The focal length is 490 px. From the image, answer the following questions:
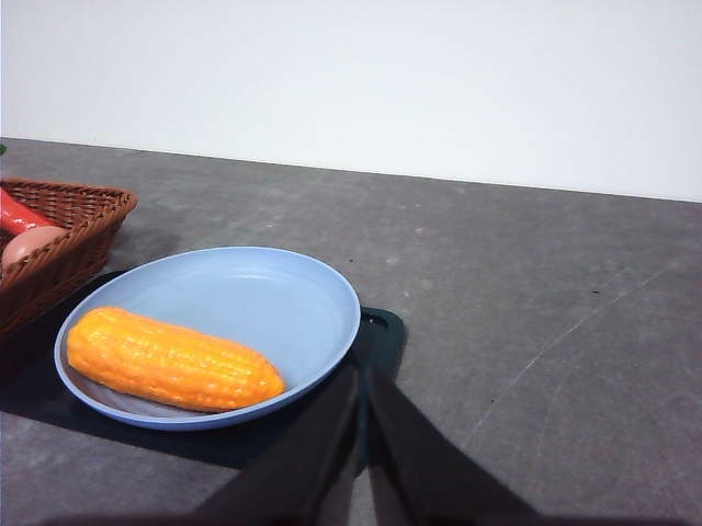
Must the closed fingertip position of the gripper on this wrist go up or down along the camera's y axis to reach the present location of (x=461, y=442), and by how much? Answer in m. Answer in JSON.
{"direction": "down", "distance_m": 0.076}

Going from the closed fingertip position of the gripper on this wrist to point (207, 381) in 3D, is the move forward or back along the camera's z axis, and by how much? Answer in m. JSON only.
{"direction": "forward", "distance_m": 0.154}

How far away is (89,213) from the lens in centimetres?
47.2

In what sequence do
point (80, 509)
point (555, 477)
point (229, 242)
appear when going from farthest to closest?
point (229, 242)
point (555, 477)
point (80, 509)

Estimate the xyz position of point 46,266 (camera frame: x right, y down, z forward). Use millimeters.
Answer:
(-226, 4, 359)

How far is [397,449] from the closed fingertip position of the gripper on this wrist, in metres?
0.043

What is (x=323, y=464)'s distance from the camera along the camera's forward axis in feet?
0.250

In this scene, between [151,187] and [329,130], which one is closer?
[151,187]

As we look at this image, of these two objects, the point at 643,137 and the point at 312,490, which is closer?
the point at 312,490

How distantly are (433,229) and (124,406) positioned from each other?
37.6 centimetres

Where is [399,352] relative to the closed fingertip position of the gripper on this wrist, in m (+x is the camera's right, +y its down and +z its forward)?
(0.028, 0.037, 0.238)

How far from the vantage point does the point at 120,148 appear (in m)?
0.840

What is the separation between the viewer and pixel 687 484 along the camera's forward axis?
0.874 feet

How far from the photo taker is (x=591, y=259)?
50.8cm

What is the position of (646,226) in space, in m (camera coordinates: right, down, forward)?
(0.342, -0.042, 0.593)

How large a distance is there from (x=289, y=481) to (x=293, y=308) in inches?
12.58

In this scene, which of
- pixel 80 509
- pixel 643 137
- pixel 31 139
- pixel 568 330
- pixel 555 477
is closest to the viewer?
pixel 80 509

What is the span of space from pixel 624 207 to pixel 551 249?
0.193 m

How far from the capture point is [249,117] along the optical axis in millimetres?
767

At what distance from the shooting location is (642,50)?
0.615 meters

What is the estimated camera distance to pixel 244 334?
1.189 ft

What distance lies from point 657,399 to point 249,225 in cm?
42.1

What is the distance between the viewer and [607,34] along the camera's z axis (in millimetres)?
616

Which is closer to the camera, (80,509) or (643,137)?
(80,509)

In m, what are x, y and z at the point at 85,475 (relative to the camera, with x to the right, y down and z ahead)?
(-0.144, 0.112, 0.261)

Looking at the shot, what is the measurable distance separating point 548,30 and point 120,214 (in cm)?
54.9

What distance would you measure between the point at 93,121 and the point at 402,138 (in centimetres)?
51.9
